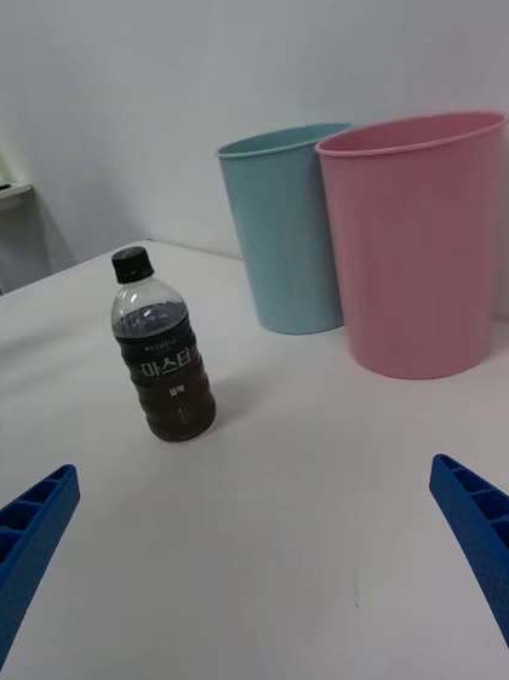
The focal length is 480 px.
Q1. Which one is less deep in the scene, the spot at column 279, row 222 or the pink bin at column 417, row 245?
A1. the pink bin at column 417, row 245

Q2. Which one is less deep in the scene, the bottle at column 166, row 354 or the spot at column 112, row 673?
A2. the spot at column 112, row 673

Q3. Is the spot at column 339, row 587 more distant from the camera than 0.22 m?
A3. yes

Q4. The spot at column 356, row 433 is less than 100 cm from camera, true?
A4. yes

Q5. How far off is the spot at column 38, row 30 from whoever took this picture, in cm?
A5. 106.7 cm

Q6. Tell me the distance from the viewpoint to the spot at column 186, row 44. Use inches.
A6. 28.6 in

